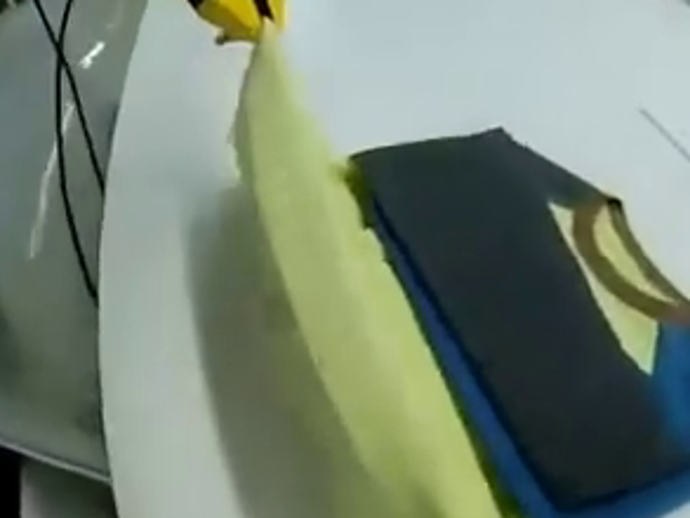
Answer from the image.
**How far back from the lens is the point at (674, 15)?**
84.0cm.

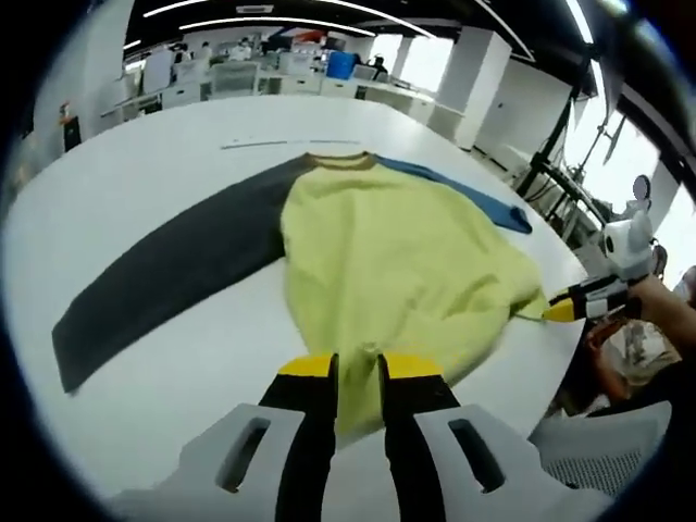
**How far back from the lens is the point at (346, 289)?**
19.8cm.

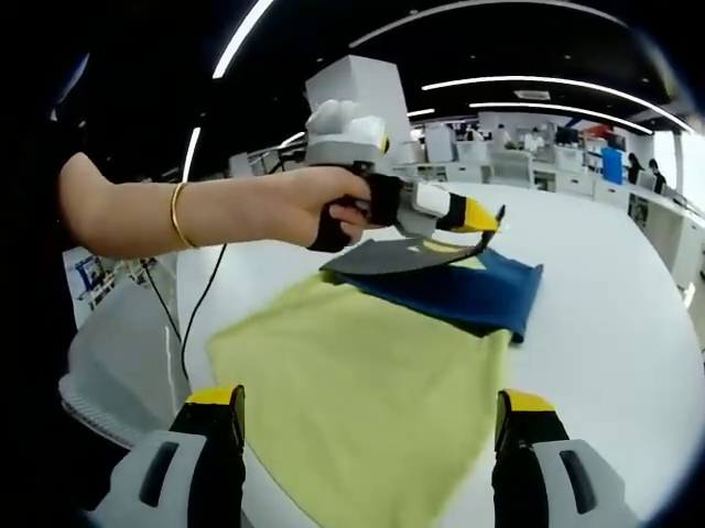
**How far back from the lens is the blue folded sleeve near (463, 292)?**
28.1cm.

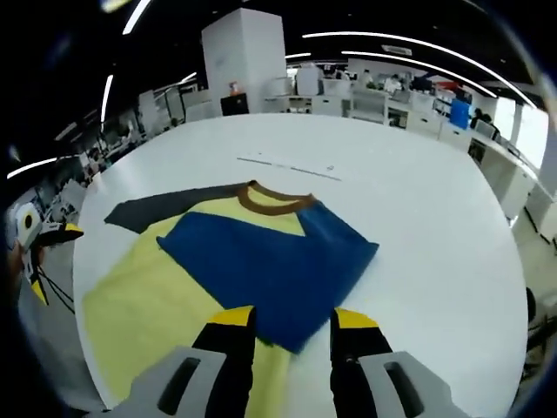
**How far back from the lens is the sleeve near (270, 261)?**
21.0cm.

